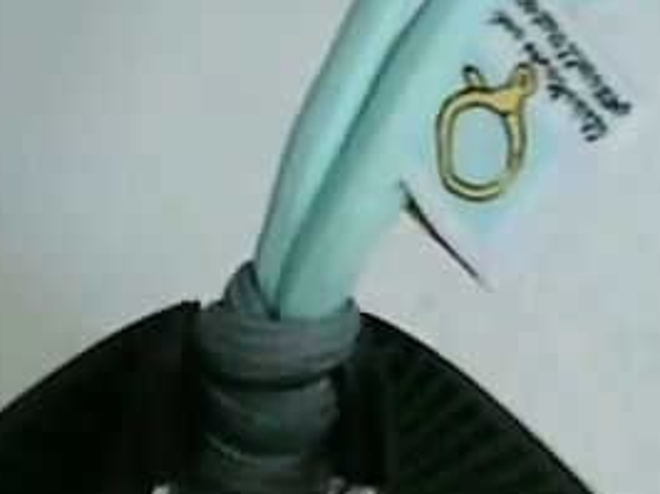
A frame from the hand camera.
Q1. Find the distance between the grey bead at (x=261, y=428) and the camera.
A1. Somewhere near 12.8 centimetres.

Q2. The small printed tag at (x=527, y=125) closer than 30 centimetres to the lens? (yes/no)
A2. yes

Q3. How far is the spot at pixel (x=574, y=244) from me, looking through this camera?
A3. The spot at pixel (x=574, y=244) sits about 35.2 centimetres away.

